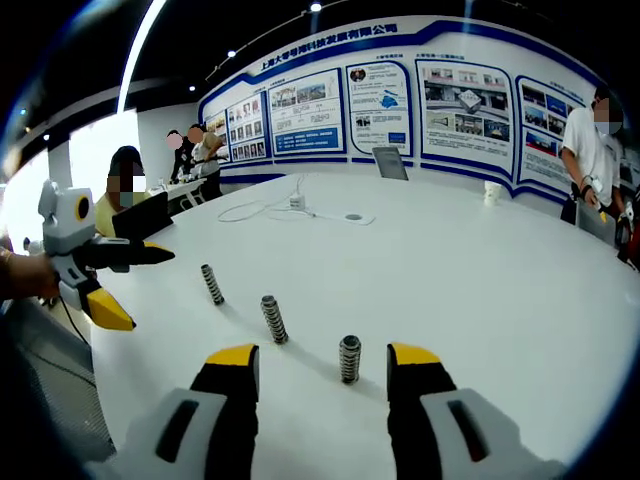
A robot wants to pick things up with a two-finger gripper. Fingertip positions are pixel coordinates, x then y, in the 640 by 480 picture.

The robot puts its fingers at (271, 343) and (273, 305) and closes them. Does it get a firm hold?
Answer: Yes

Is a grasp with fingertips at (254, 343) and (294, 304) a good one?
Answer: Yes

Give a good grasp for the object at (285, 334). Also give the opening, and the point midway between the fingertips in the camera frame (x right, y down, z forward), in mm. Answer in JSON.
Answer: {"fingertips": [[260, 322], [291, 322]], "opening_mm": 30, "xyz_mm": [-46, 71, 188]}

